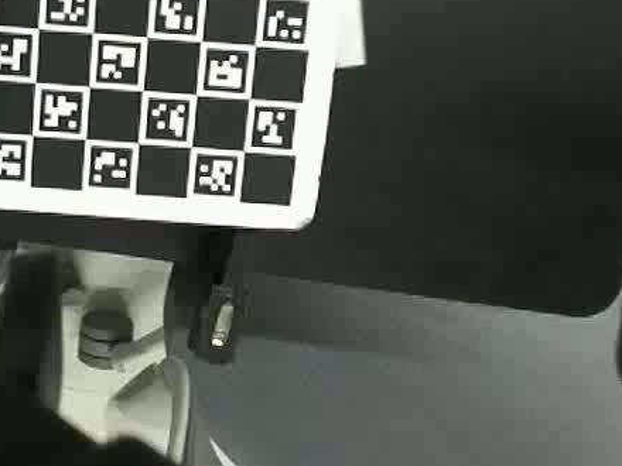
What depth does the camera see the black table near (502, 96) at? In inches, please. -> 19.2 in.
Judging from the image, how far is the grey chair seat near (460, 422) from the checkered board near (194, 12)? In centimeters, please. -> ~51.3 cm
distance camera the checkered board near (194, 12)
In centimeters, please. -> 40.8 cm.
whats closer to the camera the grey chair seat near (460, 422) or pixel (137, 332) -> Should be the grey chair seat near (460, 422).
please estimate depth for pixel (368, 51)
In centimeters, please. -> Roughly 47.0 cm from the viewpoint.
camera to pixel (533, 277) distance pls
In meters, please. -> 0.514 m.
